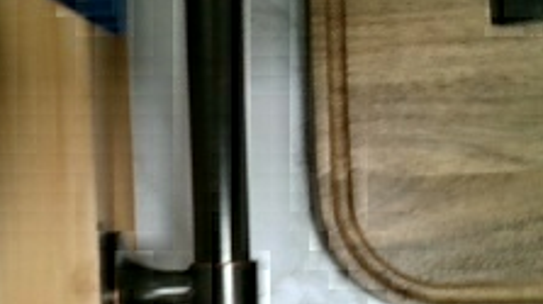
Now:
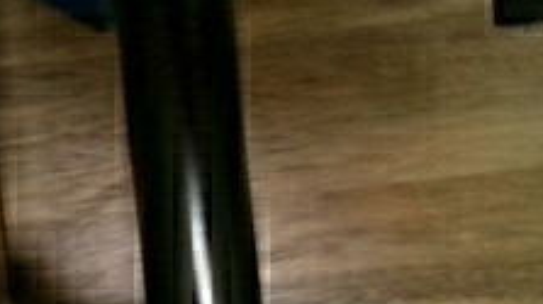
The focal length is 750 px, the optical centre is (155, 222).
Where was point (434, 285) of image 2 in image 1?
out of view
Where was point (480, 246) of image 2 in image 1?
out of view
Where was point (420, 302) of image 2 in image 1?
out of view
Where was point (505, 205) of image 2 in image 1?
out of view
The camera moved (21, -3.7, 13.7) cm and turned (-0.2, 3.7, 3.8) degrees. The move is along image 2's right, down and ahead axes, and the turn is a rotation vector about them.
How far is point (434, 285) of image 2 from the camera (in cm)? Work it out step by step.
Same point in image 1: out of view, so can't triangulate
Estimated depth: about 20.3 cm
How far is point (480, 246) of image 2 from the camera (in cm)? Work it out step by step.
Same point in image 1: out of view, so can't triangulate
Estimated depth: about 20.3 cm
